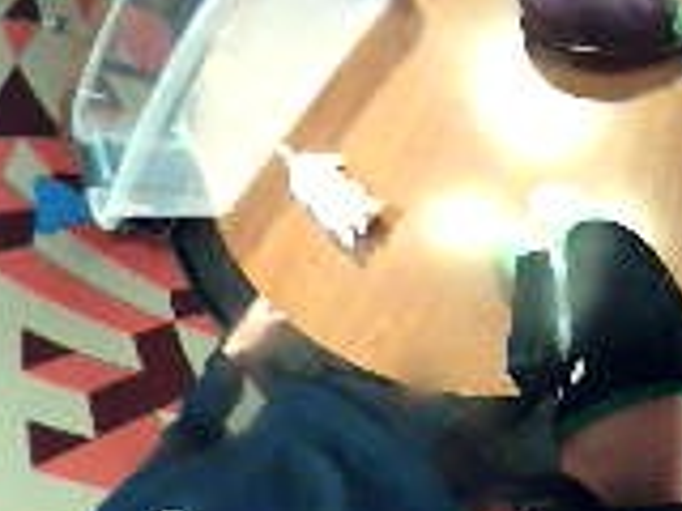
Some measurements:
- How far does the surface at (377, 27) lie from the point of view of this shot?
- 33.8 cm
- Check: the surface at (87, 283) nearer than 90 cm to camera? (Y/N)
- N
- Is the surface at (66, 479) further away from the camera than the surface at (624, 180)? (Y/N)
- Y
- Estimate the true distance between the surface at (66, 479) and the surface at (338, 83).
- 141.6 cm
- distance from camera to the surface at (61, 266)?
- 160.5 cm
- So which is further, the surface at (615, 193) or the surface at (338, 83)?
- The surface at (338, 83)
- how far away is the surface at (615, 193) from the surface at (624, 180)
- 1.4 cm
